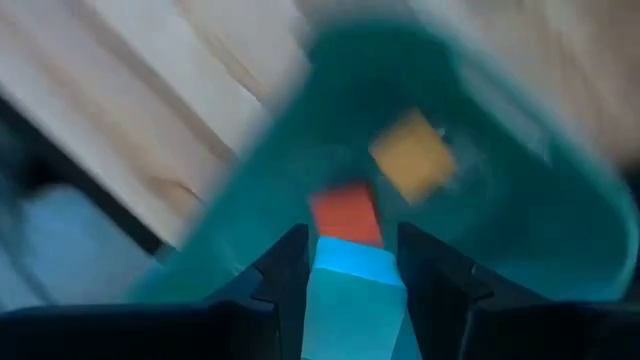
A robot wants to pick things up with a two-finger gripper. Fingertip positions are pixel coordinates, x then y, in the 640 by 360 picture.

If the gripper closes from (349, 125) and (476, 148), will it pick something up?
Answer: Yes

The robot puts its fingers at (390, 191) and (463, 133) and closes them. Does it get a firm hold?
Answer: Yes

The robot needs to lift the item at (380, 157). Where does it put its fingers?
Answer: [[372, 175], [451, 115]]

